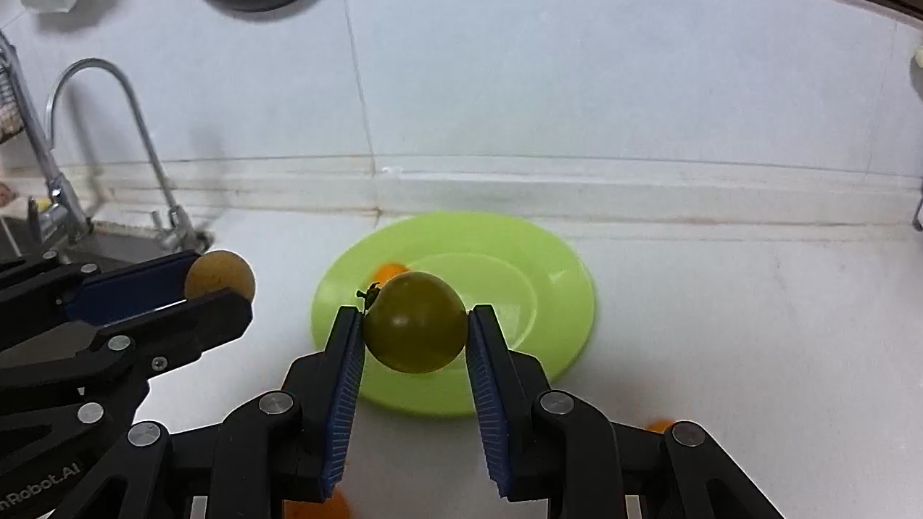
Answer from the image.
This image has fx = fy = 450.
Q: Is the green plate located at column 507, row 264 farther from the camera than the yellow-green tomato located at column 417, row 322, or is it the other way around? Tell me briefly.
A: The green plate lies farther out.
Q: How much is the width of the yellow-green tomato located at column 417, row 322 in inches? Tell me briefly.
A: Close to 1.0 inches.
